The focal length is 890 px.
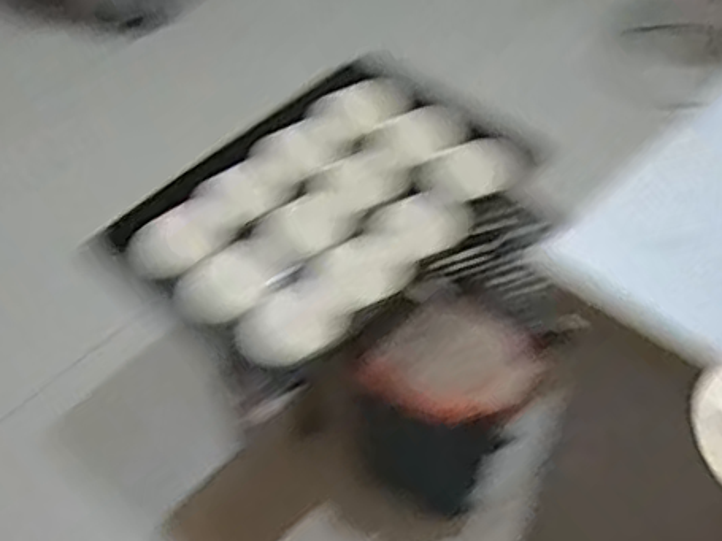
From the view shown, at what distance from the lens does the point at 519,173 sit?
1.316 m

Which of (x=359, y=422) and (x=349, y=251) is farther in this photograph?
(x=359, y=422)

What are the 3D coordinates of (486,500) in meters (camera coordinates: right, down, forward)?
(0.195, 0.357, 1.376)

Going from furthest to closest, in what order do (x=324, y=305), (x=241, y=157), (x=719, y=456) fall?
(x=241, y=157) > (x=324, y=305) > (x=719, y=456)

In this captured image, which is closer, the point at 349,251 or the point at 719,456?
the point at 719,456

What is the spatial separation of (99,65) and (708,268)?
5.467ft

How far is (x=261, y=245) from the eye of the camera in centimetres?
126.6

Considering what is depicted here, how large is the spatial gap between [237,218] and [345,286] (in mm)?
206

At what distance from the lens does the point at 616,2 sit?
2.100 m

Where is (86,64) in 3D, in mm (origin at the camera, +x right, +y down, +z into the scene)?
(-635, -477, 2042)

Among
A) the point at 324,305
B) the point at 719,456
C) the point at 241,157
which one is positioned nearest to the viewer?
the point at 719,456

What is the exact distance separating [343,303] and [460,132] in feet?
1.133

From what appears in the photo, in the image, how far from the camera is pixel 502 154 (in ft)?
4.342

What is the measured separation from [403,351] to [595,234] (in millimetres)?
505

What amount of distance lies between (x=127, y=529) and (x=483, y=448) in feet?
1.856

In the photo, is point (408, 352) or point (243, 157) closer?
point (408, 352)

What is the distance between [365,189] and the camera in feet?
4.283

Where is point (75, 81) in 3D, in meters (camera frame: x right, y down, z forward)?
(-0.659, -0.436, 2.037)

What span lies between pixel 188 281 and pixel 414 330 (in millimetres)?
333

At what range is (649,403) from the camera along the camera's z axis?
1.150 meters

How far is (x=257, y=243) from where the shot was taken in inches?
49.94

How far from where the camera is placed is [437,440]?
1.413 metres

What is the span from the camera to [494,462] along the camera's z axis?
1.385 metres
